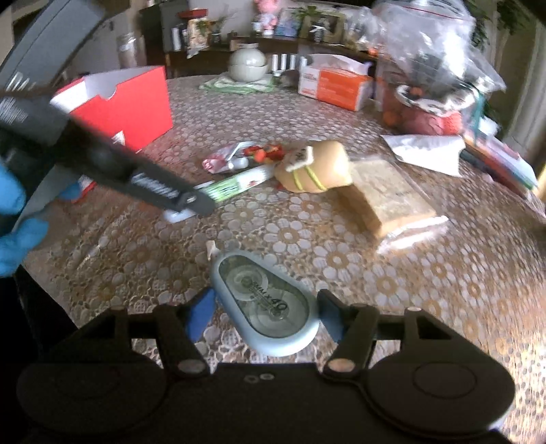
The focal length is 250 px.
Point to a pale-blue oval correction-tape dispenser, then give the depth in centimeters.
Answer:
(264, 302), 13.2 centimeters

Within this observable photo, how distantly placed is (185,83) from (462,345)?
0.703 meters

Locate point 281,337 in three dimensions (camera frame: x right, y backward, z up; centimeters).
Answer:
(0.7, -11.6, -5.0)

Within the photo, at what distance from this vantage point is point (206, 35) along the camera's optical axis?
1.825 meters

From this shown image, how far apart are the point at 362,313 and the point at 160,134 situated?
37.6 centimetres

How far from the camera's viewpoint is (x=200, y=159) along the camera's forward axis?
304mm

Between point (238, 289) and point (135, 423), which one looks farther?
point (238, 289)

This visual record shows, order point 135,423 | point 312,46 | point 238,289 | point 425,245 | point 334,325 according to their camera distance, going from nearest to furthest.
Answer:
point 135,423, point 334,325, point 238,289, point 425,245, point 312,46

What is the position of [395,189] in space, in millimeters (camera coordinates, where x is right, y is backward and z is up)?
(136, -245, 47)

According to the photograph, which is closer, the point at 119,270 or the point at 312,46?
the point at 119,270

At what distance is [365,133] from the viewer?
37.6cm

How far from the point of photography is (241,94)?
47.5 centimetres

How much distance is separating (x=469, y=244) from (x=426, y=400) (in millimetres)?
276

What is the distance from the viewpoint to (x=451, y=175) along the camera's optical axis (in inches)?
12.39

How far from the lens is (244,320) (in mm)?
121

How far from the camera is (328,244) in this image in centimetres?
22.1

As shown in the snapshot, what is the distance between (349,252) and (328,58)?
0.430 metres

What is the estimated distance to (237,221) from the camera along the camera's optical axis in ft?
0.775

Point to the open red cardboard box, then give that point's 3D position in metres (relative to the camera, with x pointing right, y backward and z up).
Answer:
(137, 102), at (-0.177, -0.279, 0.176)
